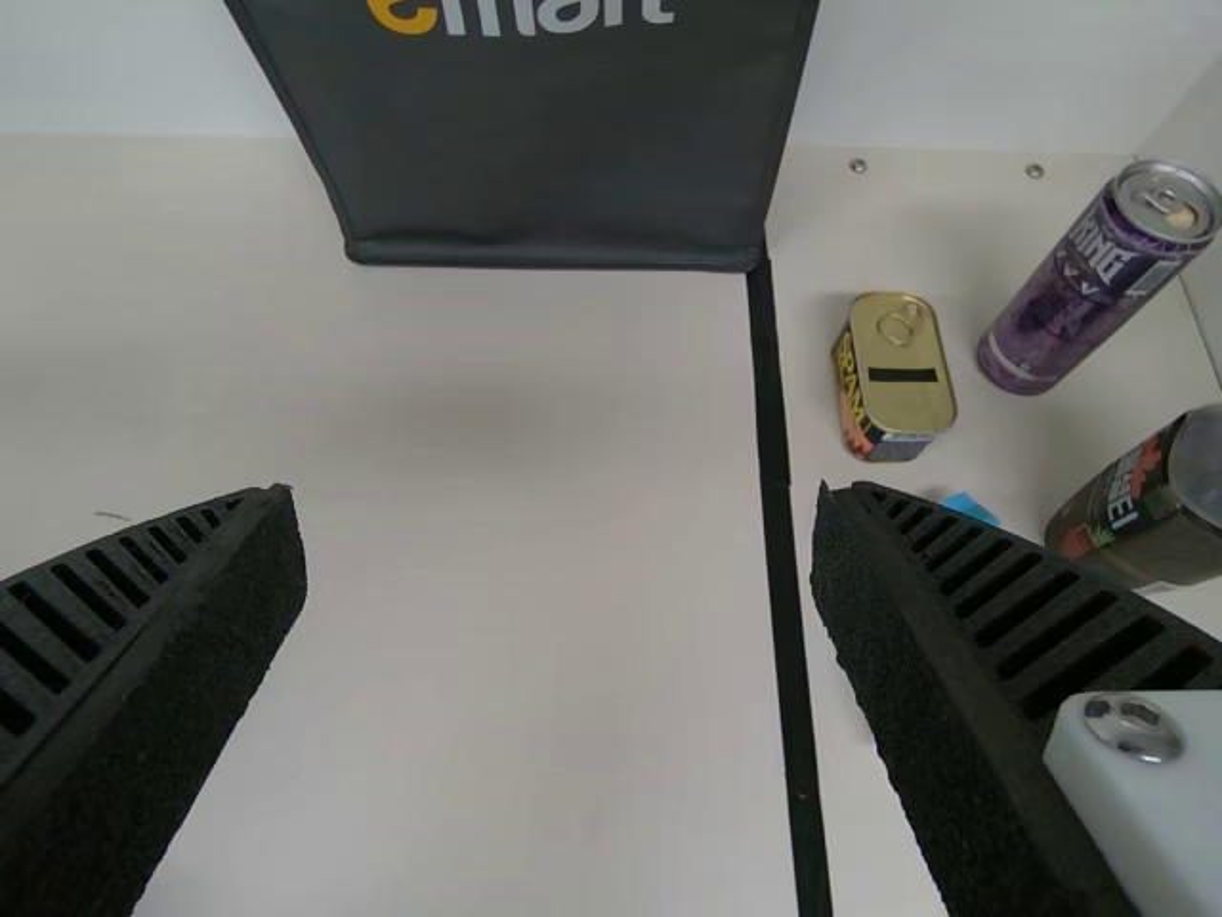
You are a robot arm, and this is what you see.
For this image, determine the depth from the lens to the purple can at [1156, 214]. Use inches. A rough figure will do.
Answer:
Approximately 15 in.
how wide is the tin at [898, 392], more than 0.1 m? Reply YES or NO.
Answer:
NO
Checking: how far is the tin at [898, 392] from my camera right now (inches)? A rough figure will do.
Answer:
18 in from the camera.
